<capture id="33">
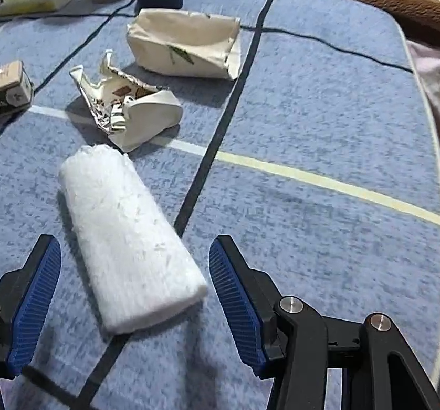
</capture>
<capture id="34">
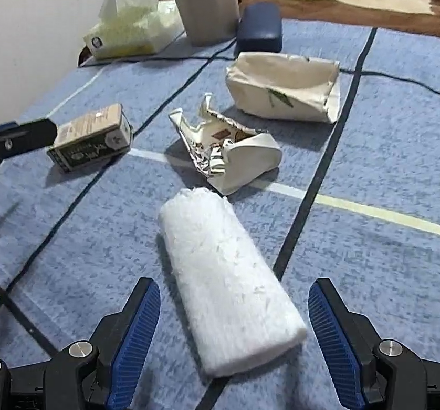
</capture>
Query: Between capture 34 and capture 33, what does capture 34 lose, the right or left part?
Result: right
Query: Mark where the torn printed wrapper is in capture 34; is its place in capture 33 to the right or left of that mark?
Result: left
